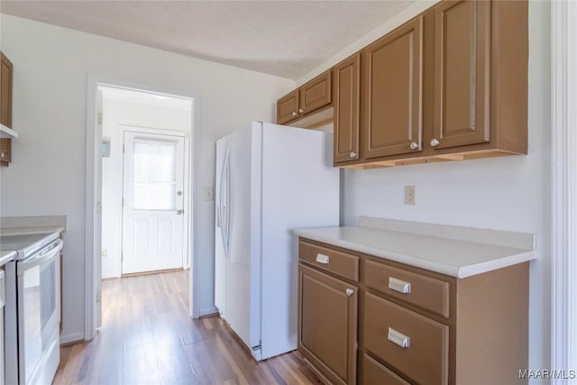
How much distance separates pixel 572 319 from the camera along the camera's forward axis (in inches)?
47.4

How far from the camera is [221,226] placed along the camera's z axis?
2.42 meters

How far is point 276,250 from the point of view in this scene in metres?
2.07

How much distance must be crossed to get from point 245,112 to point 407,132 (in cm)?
182

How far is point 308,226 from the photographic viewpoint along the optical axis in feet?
7.22

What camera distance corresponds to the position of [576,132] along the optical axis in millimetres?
1197

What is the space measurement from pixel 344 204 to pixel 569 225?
143 cm

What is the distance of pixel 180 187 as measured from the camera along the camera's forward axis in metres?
4.23

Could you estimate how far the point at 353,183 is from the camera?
2.38 metres

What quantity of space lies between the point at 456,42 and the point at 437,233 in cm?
100

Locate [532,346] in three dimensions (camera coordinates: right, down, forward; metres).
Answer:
(1.11, 0.70, 1.33)

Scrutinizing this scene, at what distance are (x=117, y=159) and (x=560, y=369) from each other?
4.45 m

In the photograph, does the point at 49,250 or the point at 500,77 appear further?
the point at 49,250

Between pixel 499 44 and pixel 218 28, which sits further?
pixel 218 28

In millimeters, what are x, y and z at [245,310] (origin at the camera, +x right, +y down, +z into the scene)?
(-305, 841, 2084)

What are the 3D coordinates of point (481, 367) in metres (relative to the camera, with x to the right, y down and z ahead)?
(0.74, 0.67, 1.12)

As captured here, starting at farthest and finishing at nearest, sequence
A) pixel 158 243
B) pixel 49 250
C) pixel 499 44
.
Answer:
1. pixel 158 243
2. pixel 49 250
3. pixel 499 44

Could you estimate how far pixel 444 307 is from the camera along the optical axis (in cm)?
107

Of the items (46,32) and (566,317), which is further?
(46,32)

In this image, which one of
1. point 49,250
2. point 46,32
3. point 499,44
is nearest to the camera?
point 499,44

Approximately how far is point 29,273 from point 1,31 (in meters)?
1.80

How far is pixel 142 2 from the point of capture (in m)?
1.86

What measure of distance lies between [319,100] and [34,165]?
216 cm
